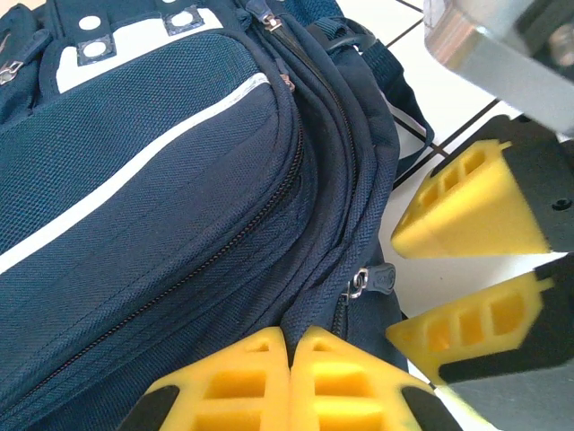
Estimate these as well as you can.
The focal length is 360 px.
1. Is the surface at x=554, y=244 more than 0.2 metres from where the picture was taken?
no
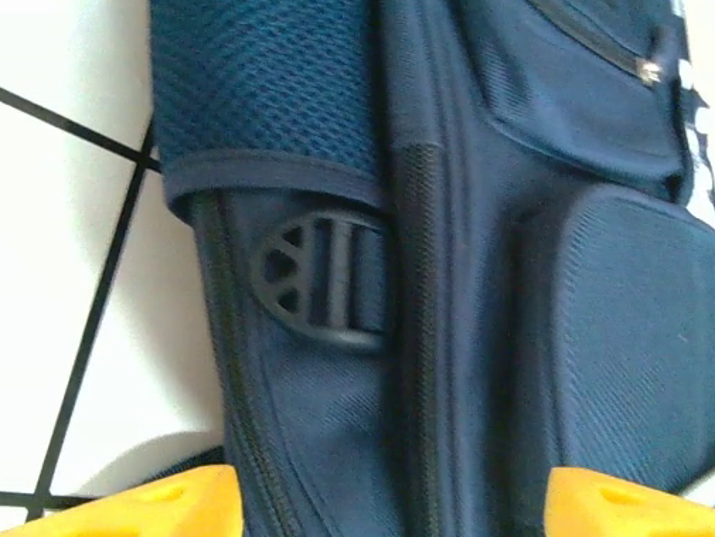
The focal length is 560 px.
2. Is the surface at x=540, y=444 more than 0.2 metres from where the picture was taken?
no
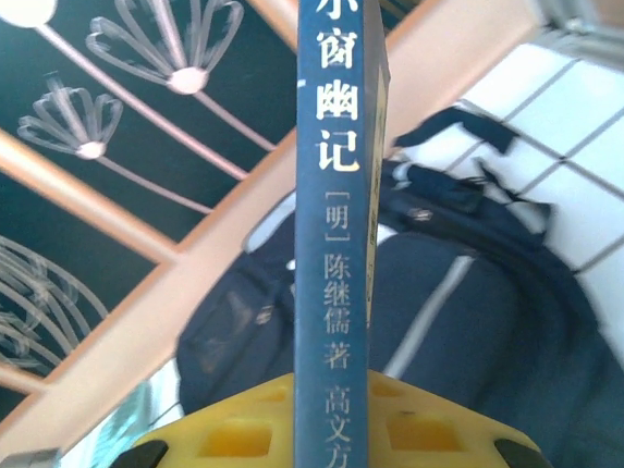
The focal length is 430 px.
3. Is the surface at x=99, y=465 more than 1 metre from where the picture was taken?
no
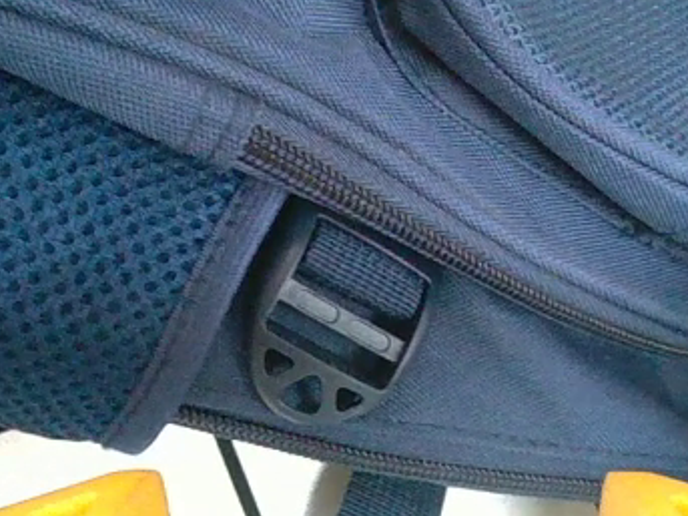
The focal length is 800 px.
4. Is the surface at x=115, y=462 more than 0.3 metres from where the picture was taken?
no
